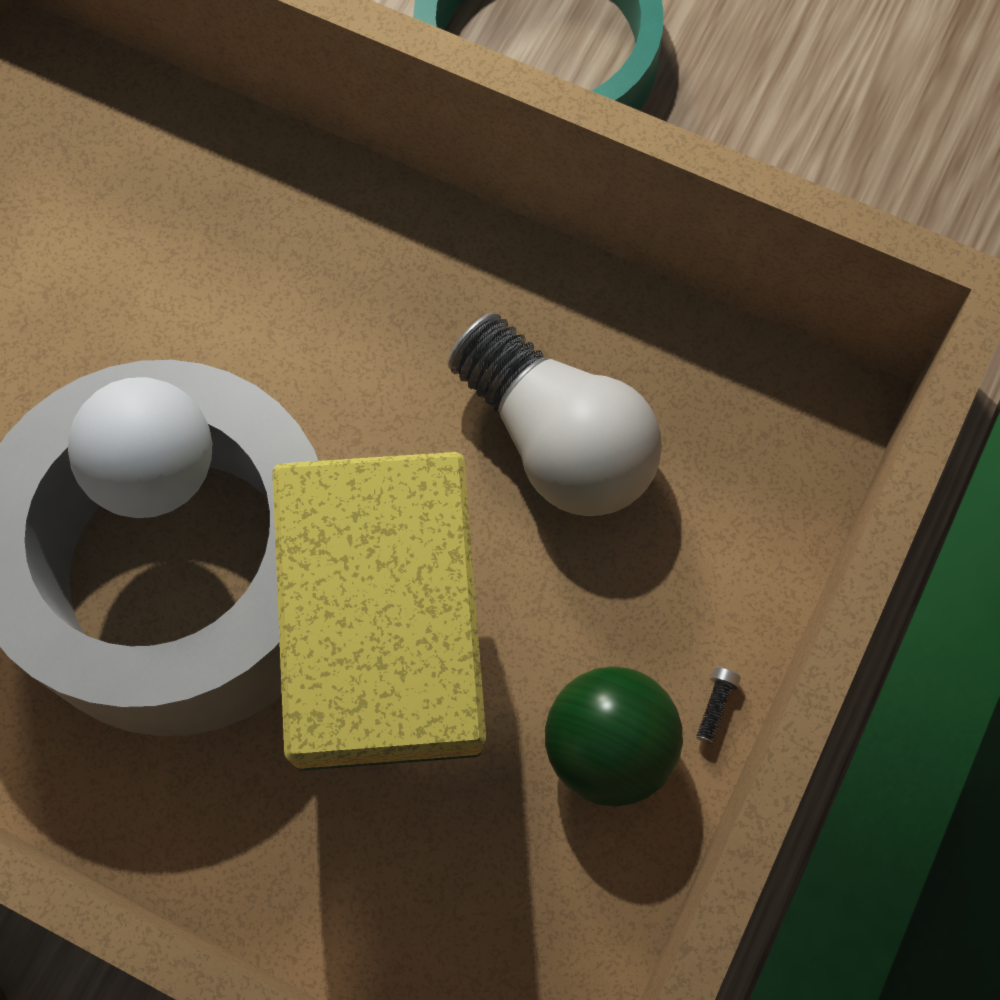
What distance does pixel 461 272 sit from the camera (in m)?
0.544

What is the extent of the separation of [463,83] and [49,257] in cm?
17.1

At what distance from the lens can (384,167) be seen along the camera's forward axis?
559 millimetres

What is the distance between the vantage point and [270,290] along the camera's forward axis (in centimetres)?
54.3

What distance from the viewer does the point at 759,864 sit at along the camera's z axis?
403 millimetres

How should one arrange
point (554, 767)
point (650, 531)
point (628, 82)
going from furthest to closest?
1. point (628, 82)
2. point (650, 531)
3. point (554, 767)

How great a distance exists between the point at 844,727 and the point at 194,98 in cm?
33.2

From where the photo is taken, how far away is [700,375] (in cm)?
52.8

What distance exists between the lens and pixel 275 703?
19.40 inches

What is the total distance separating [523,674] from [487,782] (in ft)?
0.122

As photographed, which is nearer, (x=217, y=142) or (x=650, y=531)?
(x=650, y=531)

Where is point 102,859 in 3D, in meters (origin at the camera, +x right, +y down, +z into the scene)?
(-0.126, 0.114, 0.477)

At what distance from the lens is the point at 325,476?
43.3cm

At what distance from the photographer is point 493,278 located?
54.2 centimetres

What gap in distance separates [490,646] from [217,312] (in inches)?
6.23

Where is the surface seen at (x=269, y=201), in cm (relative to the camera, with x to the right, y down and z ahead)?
(-8.5, -11.0, 55.5)

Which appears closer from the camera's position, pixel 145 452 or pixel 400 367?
pixel 145 452

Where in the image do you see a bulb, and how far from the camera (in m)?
(562,420), 0.476 m
